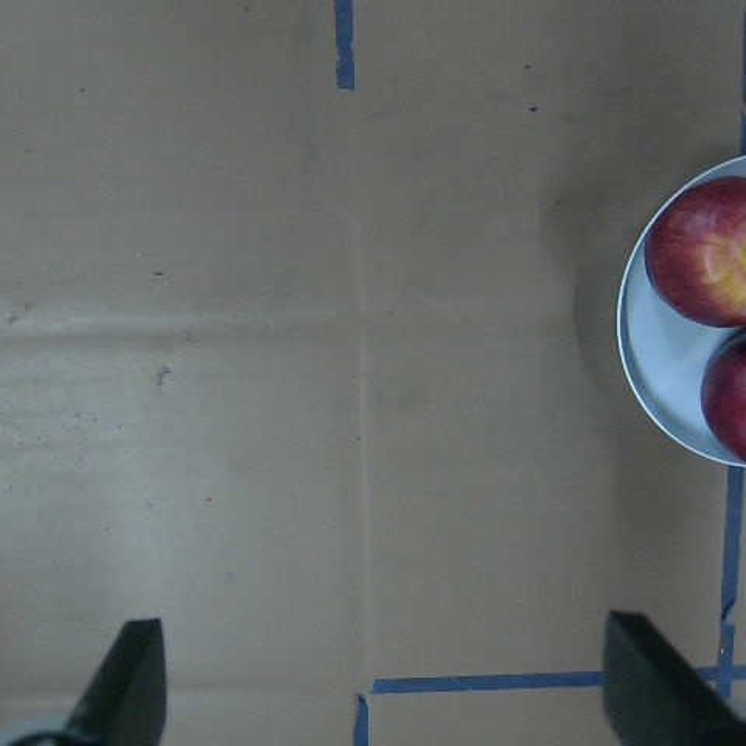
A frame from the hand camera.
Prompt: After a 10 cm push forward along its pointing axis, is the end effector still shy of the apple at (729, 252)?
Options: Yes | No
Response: Yes

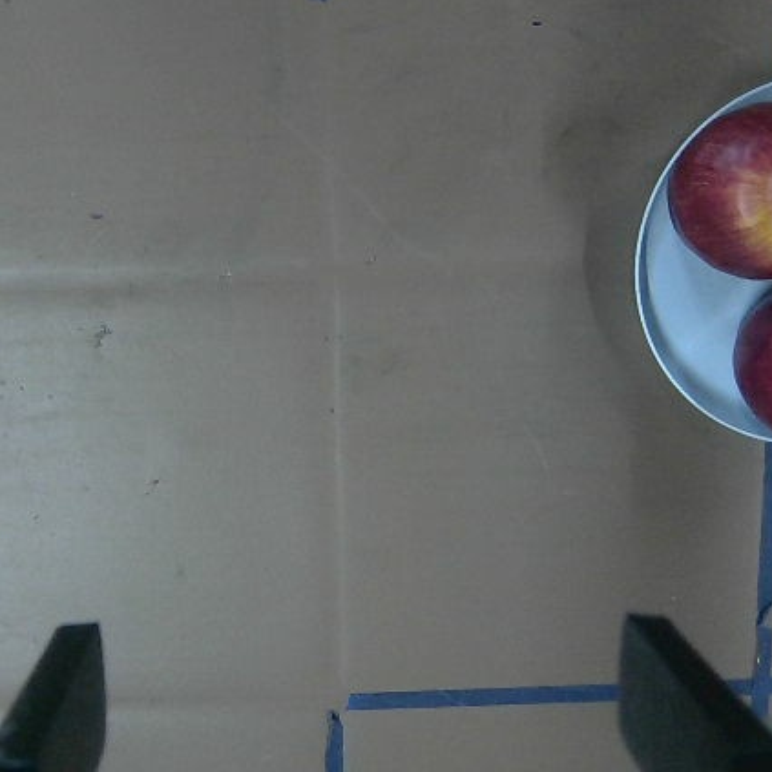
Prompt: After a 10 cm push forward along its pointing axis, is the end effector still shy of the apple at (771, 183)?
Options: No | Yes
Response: Yes

